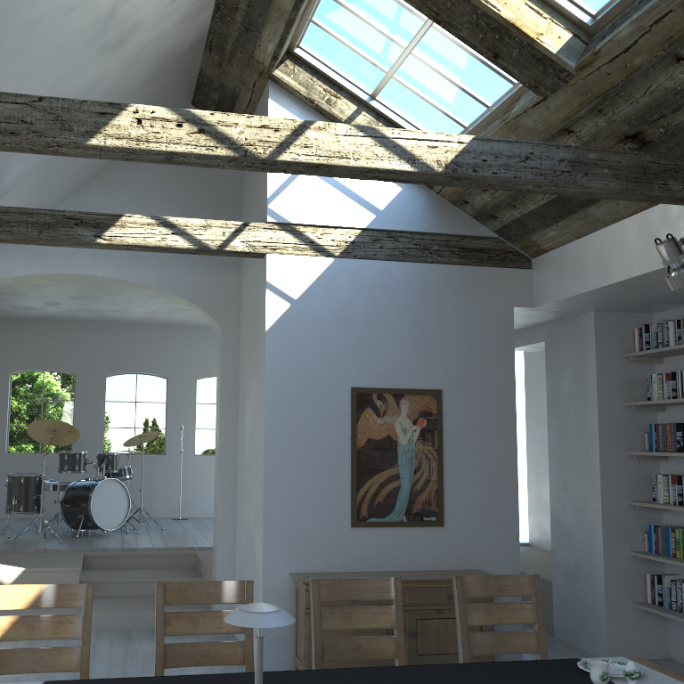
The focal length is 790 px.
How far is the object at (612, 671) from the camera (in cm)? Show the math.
Edge pixels: (578, 667), (643, 667)
Actual span ~ 26.6 cm
Span in the image = 643 - 578 = 65 px
Depth = focal length * actual span / span in the image = 790 * 26.6 / 65 = 323.3 cm
